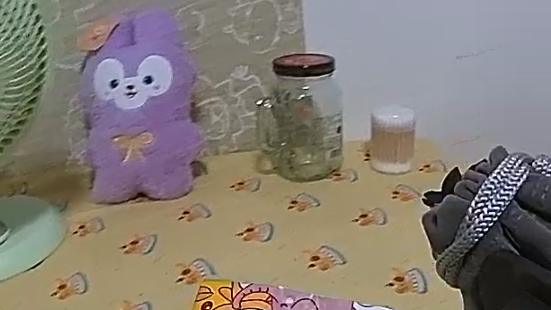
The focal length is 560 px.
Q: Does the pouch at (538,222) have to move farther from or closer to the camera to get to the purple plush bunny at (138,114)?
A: farther
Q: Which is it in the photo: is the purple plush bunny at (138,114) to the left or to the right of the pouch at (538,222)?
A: left
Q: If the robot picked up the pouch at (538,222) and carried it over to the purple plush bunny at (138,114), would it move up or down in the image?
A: up
